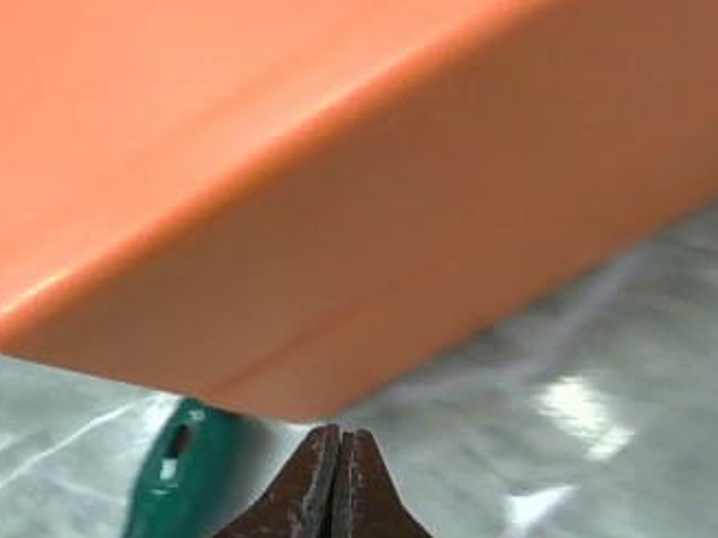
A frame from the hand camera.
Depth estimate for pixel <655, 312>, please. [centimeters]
25.3 cm.
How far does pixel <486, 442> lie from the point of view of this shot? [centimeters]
25.8 cm.
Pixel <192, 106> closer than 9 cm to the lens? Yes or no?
No.
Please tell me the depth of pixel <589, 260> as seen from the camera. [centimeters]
24.9 cm.
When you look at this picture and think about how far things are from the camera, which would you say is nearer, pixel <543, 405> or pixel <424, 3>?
Pixel <424, 3>.
